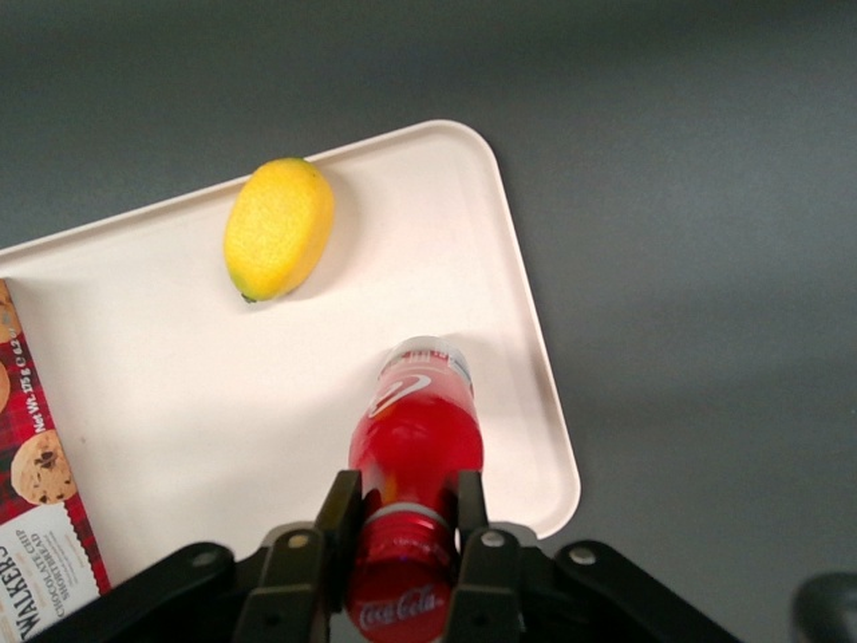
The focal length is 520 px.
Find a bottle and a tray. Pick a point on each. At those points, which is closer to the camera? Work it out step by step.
Bottle: at (418, 436), depth ~ 16.4 cm
Tray: at (206, 407), depth ~ 32.1 cm
Depths: 16.4 < 32.1
Closer: bottle
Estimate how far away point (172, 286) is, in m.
0.317
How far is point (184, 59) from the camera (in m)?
0.314
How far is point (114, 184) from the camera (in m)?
0.318
